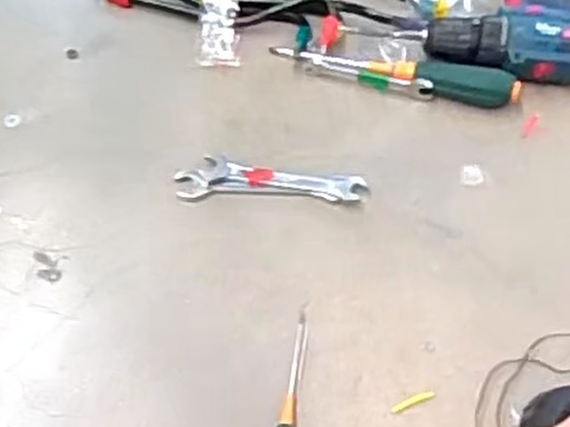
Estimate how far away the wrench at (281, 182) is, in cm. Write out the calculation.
Edge pixels: (173, 178), (366, 182)
True span parallel to the image plane: about 17.0 cm
Span in pixels = sqrt((366 - 173)^2 + (182 - 178)^2) = 193 px
Focal length: about 760 px
Distance = focal length * true span / span in pixels = 760 * 17.0 / 193 = 66.9 cm
